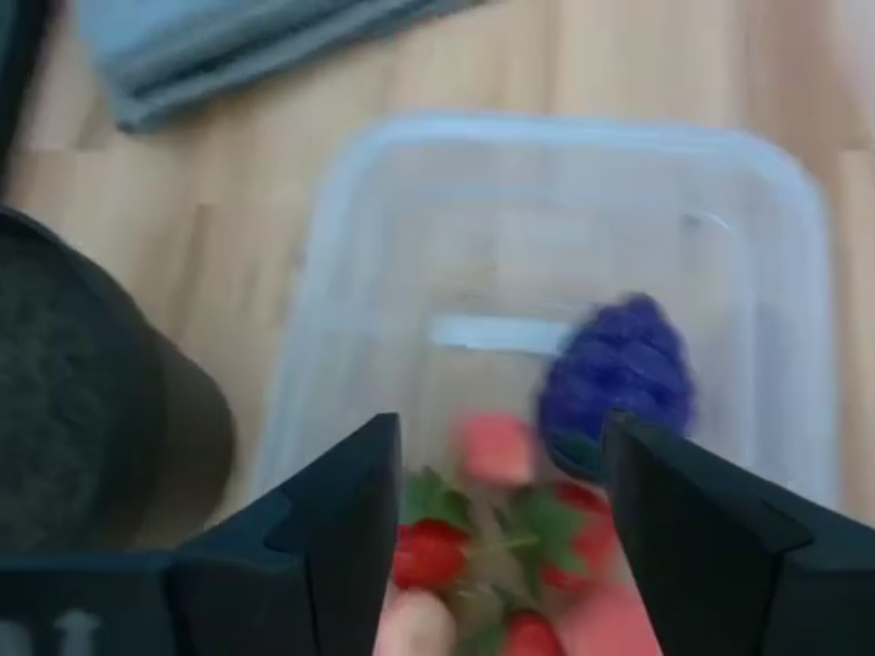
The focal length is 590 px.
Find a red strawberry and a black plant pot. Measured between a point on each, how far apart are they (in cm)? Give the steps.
Red strawberry: pixel (427, 556), depth ≈ 17.7 cm
Black plant pot: pixel (164, 467), depth ≈ 16.1 cm
Offset across the image ≈ 7.8 cm
Depth offset = 17.7 − 16.1 = 1.6 cm
Total distance = √(offset across the image² + depth offset²) = √(7.8² + 1.6²) = 8.0 cm
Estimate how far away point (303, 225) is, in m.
0.247
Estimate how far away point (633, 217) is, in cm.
23.1
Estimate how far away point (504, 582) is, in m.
0.177
